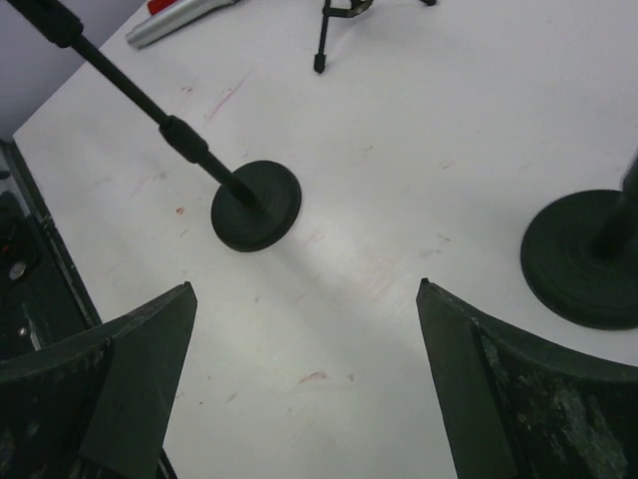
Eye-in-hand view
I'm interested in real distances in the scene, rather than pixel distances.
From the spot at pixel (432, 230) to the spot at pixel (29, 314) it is 53 cm.
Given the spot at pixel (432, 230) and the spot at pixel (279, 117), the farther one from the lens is the spot at pixel (279, 117).
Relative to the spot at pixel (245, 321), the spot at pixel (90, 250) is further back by 13 cm.
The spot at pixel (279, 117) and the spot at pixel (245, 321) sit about 26 cm from each other.
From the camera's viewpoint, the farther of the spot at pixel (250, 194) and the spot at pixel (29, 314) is the spot at pixel (29, 314).
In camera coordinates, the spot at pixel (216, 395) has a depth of 37 cm.
